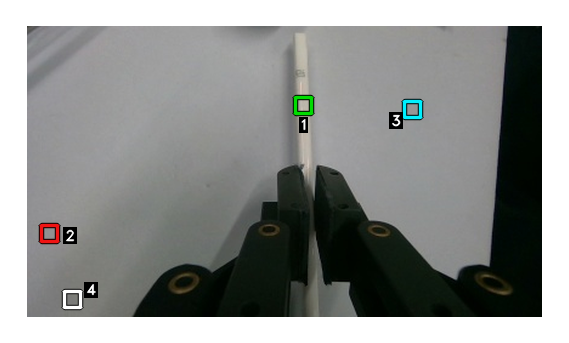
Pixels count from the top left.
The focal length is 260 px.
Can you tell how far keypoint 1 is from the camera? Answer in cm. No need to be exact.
14 centimeters
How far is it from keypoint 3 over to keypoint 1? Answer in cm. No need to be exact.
7 centimeters
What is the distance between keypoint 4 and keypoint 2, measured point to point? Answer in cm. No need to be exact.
3 centimeters
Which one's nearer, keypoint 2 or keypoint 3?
Keypoint 2
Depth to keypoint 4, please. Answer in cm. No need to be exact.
10 centimeters
